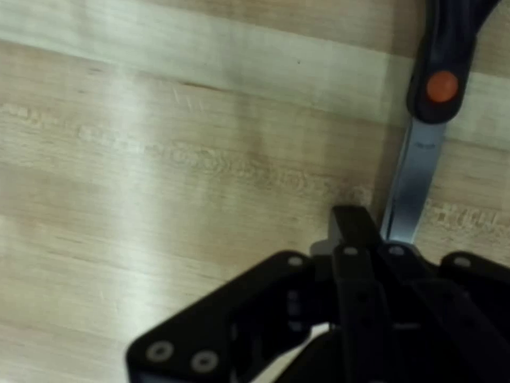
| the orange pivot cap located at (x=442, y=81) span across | 0.01m |
